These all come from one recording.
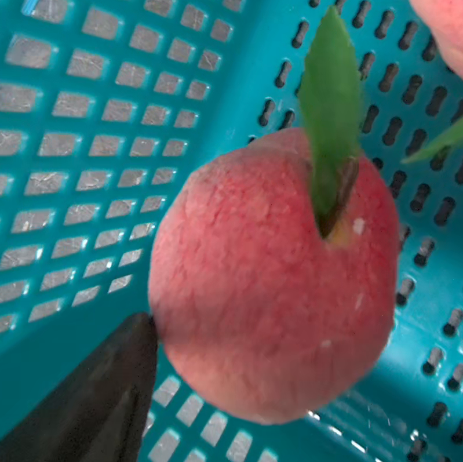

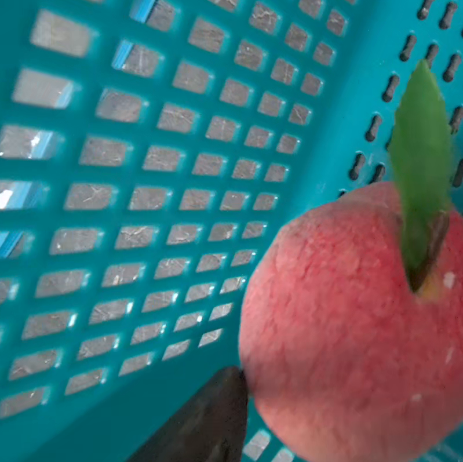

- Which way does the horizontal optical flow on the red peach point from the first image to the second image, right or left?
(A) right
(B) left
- (A) right
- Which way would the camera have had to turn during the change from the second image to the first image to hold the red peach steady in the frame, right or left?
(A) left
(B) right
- (A) left
